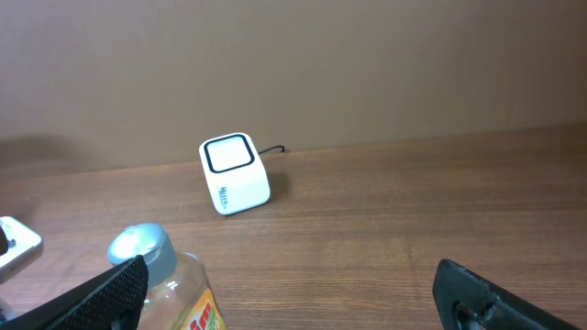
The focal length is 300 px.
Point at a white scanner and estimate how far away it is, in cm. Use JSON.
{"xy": [235, 172], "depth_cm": 45.1}
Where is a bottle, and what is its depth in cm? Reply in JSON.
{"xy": [180, 307], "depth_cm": 16.9}
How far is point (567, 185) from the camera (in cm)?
39.6
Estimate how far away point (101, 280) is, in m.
0.075
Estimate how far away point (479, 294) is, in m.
0.073
